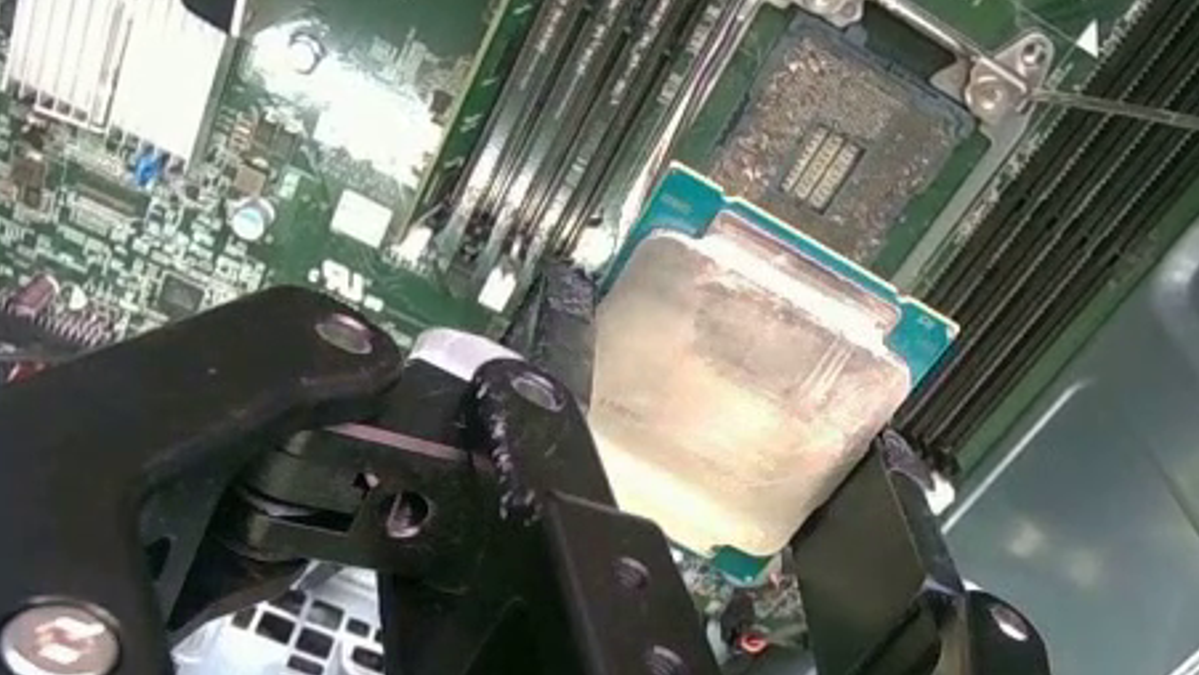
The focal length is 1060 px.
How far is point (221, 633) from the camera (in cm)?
32.5
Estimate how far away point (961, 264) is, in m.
0.271
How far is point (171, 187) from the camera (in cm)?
26.6
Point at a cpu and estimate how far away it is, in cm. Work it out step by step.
Pixel: (759, 381)
Edges: (598, 301), (857, 458)
Size in the image = √((857 - 598)² + (458 - 301)²) = 303 px
Actual size ≈ 4.2 cm
Distance from the camera = focal length · actual size / size in the image = 1060 · 4.2 / 303 = 14.7 cm
